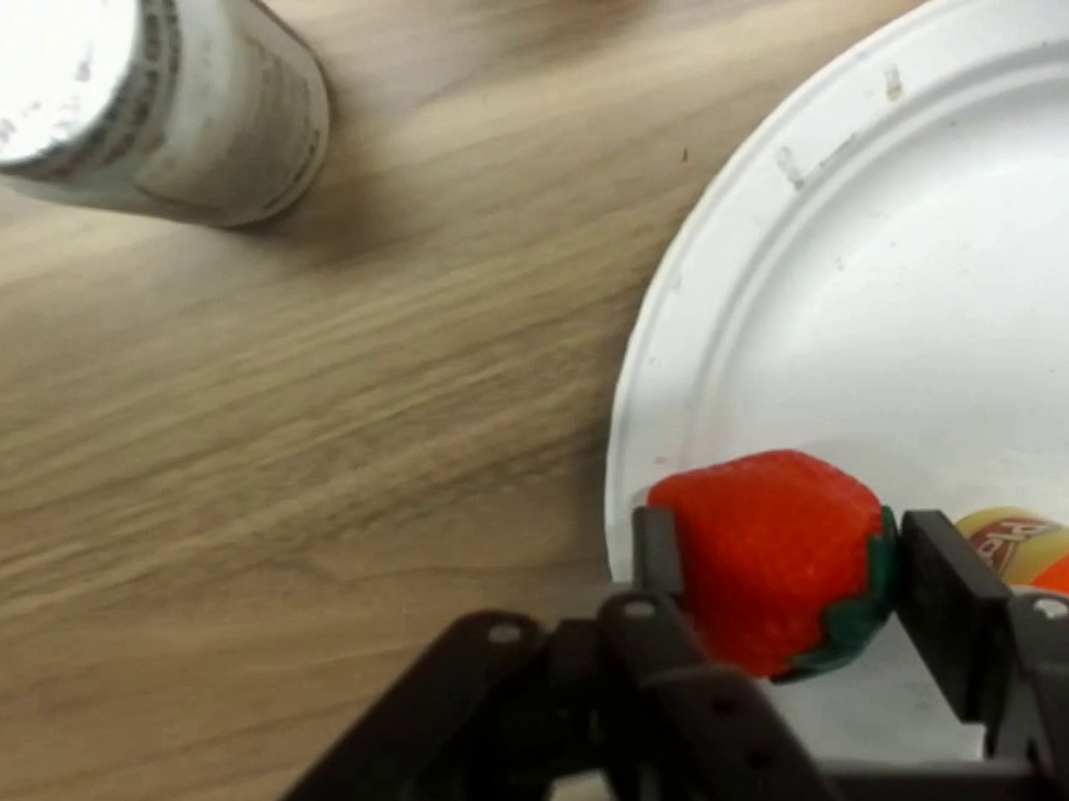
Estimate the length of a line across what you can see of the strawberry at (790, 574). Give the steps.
Actual size ≈ 4.1 cm
Edge pixels: (751, 456), (823, 670)
Size in pixels = √((823 - 751)² + (670 - 456)²) = 226 px
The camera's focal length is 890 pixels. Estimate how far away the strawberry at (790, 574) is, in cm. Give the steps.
Distance from the camera = focal length · actual size / size in pixels = 890 · 4.1 / 226 = 16.1 cm
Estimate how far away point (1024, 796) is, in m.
0.092
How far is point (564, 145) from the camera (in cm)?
19.3
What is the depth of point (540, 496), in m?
0.208
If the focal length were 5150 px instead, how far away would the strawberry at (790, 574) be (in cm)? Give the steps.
Distance from the camera = focal length · actual size / size in pixels = 5150 · 4.1 / 226 = 93.4 cm
